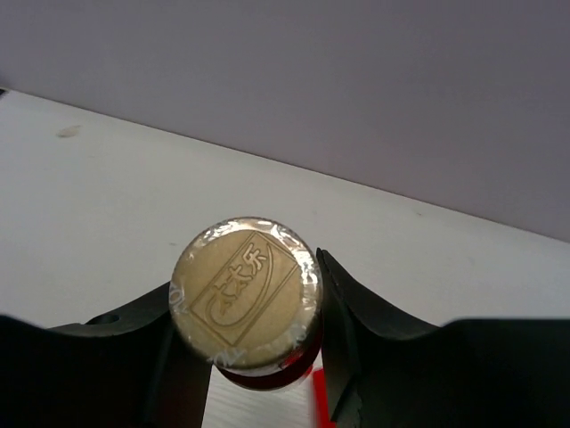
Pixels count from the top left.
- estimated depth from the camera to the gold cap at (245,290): 8.1 cm
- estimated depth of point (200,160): 48.8 cm
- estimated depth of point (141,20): 38.9 cm
